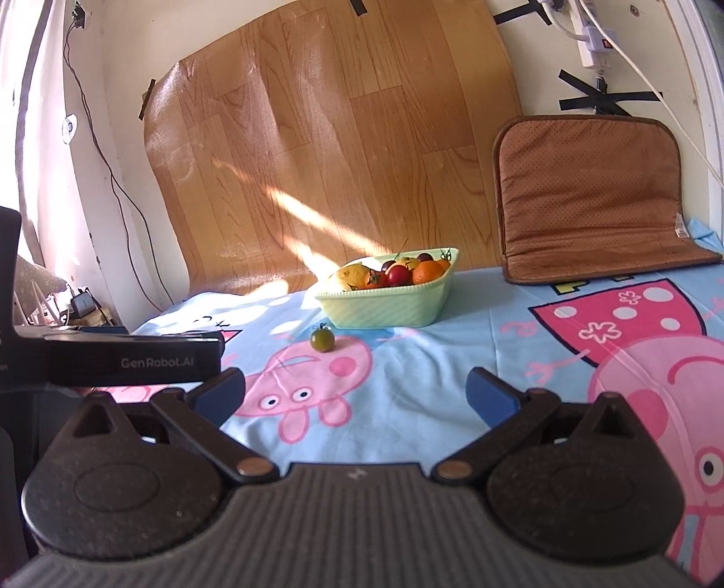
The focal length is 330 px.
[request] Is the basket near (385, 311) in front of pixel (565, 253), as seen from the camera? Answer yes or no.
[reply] yes
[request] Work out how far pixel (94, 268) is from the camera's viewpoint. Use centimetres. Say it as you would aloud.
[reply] sixty-six centimetres
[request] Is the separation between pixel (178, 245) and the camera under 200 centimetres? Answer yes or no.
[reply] yes
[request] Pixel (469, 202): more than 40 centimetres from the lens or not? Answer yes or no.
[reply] yes
